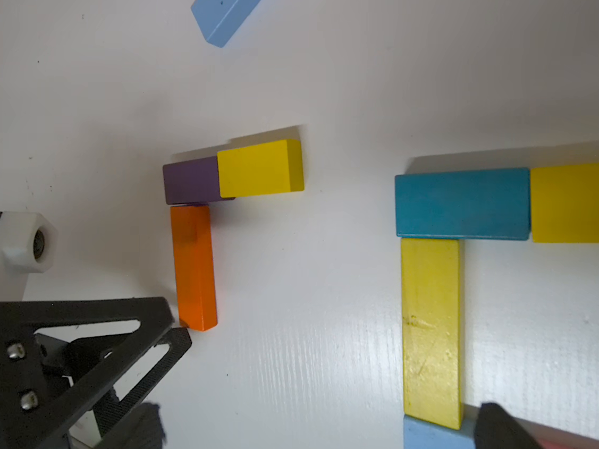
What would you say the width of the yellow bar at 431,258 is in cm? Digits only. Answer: 2.8
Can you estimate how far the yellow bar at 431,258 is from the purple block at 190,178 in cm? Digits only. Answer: 17.6
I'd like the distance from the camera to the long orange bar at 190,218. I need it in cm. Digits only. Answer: 26.4
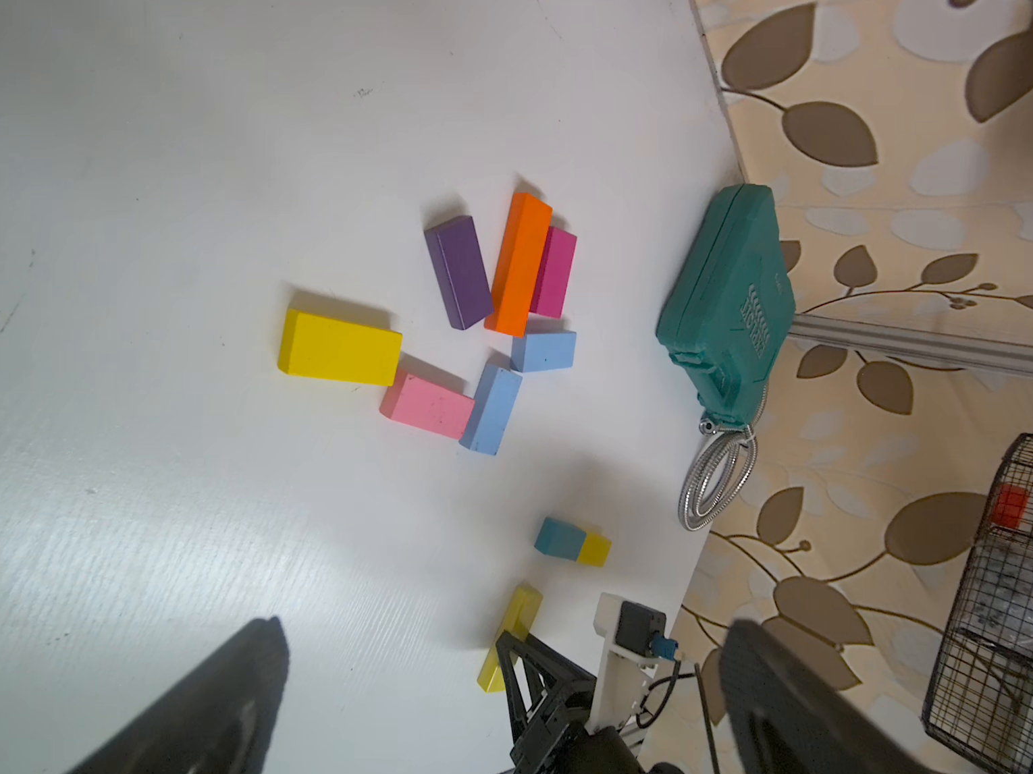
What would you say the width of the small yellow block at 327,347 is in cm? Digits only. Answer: 2.9
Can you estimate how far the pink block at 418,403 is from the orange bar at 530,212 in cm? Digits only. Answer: 14.1
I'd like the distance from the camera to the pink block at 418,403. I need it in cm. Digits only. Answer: 28.0
